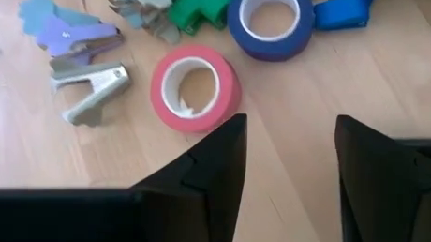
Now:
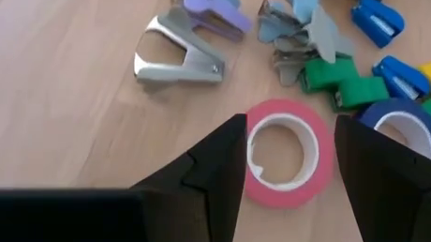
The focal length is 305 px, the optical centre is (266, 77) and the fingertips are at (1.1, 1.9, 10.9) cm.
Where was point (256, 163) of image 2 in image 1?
[192, 107]
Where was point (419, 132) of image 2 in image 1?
out of view
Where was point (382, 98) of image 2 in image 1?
out of view
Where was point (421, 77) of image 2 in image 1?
out of view
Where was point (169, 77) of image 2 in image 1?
[90, 105]
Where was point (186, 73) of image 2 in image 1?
[101, 93]
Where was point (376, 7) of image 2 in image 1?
out of view
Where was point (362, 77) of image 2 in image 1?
out of view
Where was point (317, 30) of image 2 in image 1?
out of view
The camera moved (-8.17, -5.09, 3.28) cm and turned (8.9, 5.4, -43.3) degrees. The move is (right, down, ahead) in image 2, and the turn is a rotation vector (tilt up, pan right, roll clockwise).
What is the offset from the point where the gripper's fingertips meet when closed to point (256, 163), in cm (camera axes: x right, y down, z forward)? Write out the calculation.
Same point in image 1: (192, 107)
Lens distortion: small
Without the rotation = (192, 107) rotated by (-8.9, -5.4, 43.3) degrees = (144, 80)
Disparity in x = 144 − 256 = -112 px
Pixels from centre = 144 − 266 = -122 px
Depth = (focal length × move right − pixels from centre × move ahead) / disparity = (305 × (-8.17) − (-122) × 3.28) / (-112) = (-2491.85 − (-400.16)) / (-112) = -2091.69 / (-112) = 18.7 cm
Right of the camera = (x − centre x) × depth / focal length = (256 − 266) × 18.7 / 305 = -0.6 cm
Down from the camera = (y − centre y) × depth / focal length = (163 − 77) × 18.7 / 305 = 5.3 cm
Offset = (right, down, depth) − fingertips = (-0.6, 5.3, 18.7) − (1.1, 1.9, 10.9) = (-1.7, 3.4, 7.8) cm
Between the fingers? no
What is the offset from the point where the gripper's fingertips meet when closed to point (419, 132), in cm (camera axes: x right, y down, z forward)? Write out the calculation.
Same point in image 1: out of view, so can't triangulate
Depth ≈ 19.6 cm
Right of the camera = (x − centre x) × depth / focal length = (419 − 266) × 19.6 / 305 = 9.8 cm
Down from the camera = (y − centre y) × depth / focal length = (132 − 77) × 19.6 / 305 = 3.5 cm
Offset = (right, down, depth) − fingertips = (9.8, 3.5, 19.6) − (1.1, 1.9, 10.9) = (8.7, 1.6, 8.7) cm
Between the fingers? no
